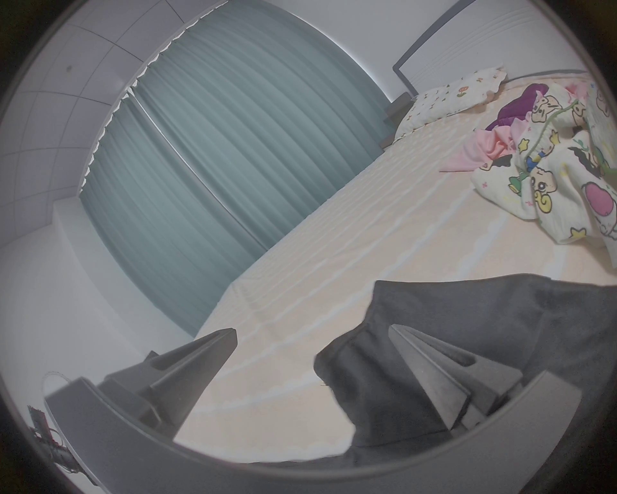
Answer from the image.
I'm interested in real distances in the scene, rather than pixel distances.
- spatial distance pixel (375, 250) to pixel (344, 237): 12.7 cm.
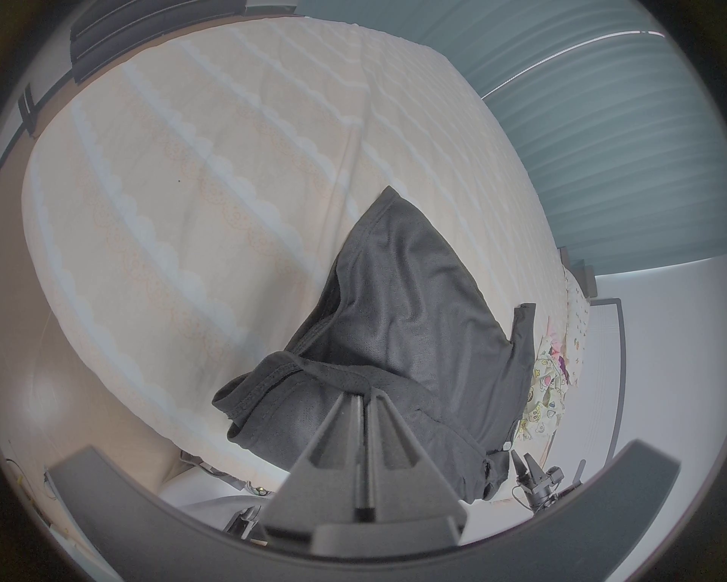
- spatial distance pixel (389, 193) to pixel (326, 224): 8.0 cm.
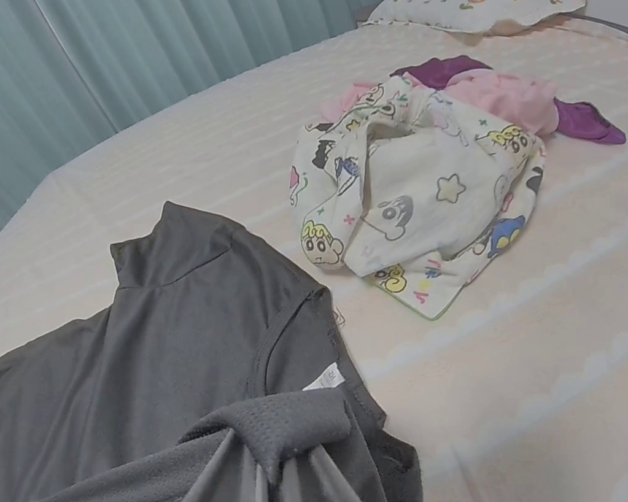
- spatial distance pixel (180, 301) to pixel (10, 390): 26.9 cm.
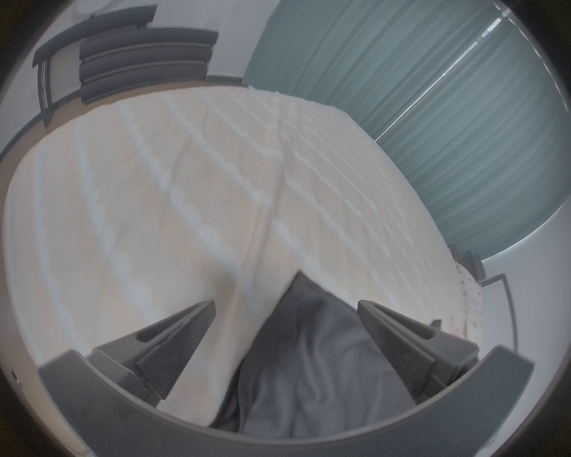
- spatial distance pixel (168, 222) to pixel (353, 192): 31.5 cm.
